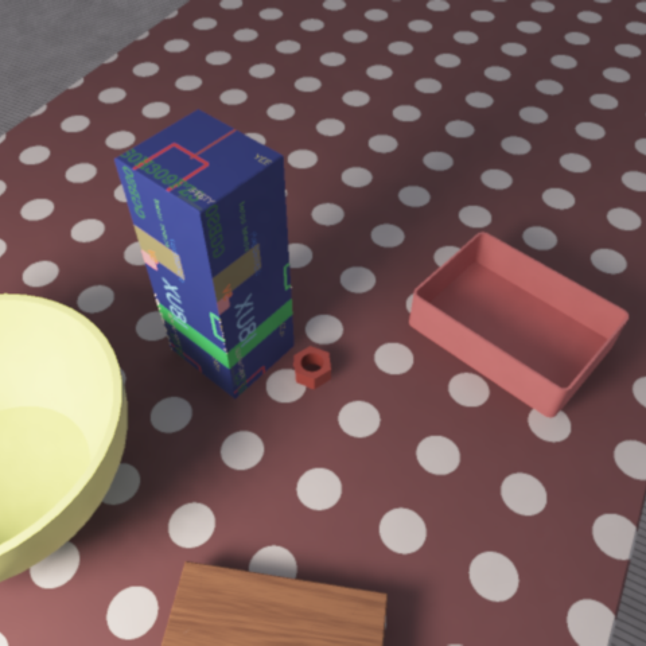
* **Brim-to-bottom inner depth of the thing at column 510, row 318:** 0.033 metres
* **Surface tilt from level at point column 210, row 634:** 0°
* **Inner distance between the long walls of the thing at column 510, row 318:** 0.089 metres
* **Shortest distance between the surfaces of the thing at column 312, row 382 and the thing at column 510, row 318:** 0.074 metres
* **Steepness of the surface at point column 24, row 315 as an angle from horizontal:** 85°
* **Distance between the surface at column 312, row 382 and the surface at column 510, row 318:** 0.168 metres
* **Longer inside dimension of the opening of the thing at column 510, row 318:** 0.126 metres
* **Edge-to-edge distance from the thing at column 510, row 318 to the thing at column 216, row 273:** 0.092 metres
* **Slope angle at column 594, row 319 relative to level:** 90°
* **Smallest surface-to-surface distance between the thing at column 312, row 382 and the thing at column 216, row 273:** 0.012 metres
